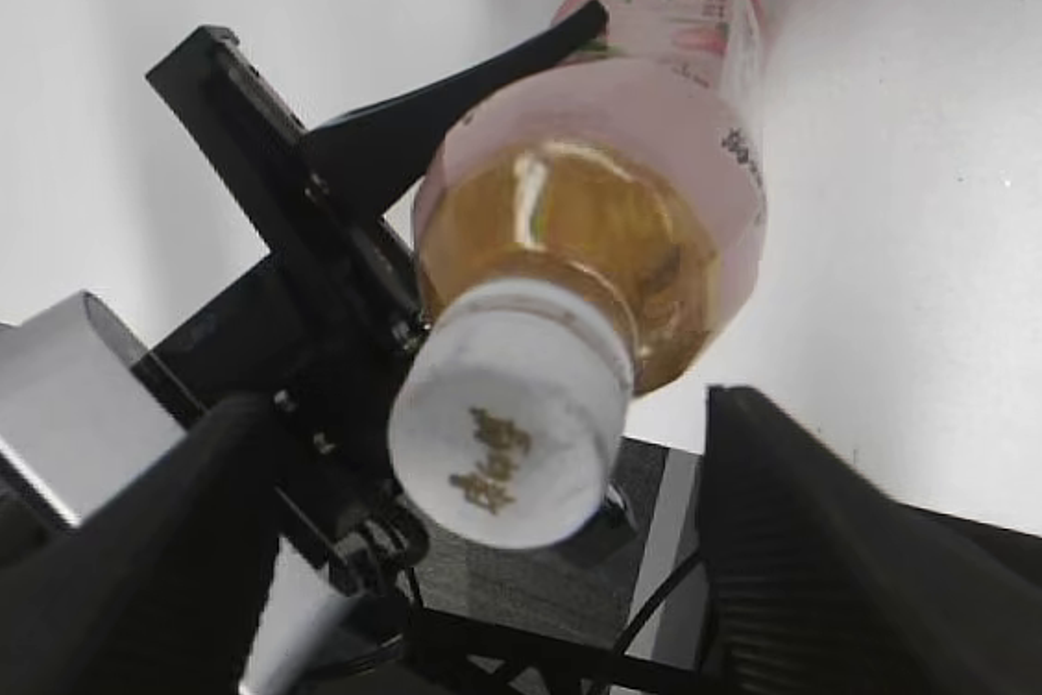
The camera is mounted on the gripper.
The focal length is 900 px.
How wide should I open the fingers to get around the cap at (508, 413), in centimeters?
3.0 cm
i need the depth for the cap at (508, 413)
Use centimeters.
11.9 cm
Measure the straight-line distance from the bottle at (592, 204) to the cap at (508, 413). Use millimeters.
43 mm
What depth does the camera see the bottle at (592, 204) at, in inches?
5.8 in
